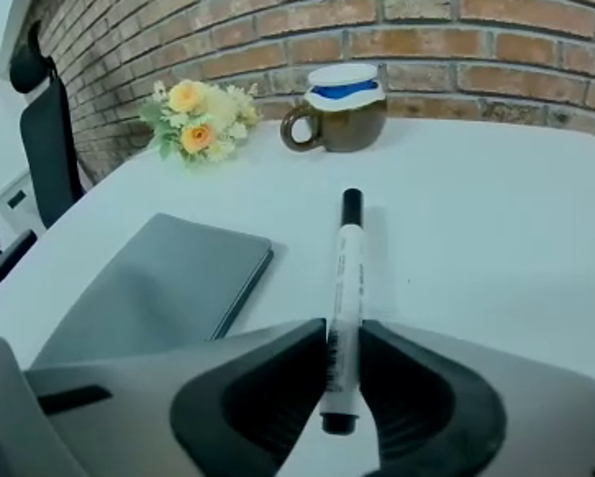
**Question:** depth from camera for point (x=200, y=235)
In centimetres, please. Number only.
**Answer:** 21.8

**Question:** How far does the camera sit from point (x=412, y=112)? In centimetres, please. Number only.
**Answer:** 38.7

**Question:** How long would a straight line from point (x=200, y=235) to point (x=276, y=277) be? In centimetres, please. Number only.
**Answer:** 8.5

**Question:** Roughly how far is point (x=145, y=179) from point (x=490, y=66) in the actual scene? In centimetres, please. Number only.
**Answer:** 58.5

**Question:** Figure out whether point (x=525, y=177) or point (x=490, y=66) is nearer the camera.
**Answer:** point (x=525, y=177)

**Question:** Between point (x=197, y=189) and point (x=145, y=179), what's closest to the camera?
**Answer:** point (x=197, y=189)

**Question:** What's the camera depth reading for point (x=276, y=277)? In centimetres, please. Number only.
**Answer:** 18.0

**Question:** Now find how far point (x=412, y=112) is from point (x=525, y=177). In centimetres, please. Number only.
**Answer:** 28.1

